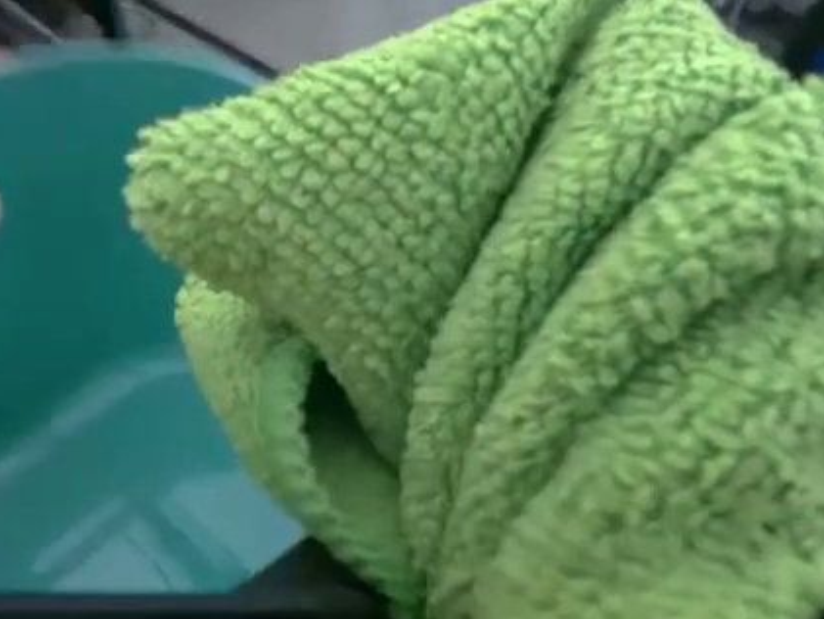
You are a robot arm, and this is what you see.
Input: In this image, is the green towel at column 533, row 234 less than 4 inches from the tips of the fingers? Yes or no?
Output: yes
